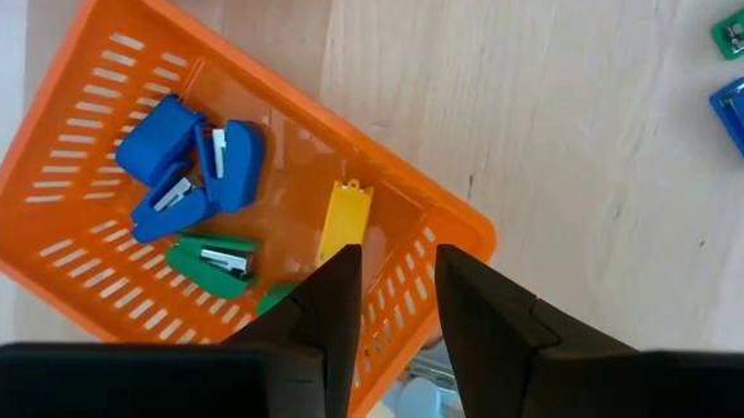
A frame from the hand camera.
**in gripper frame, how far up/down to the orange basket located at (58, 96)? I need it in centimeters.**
up: 3.7 cm

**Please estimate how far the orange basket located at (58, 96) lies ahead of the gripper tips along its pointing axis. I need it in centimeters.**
4.8 cm

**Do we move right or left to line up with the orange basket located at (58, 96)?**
left

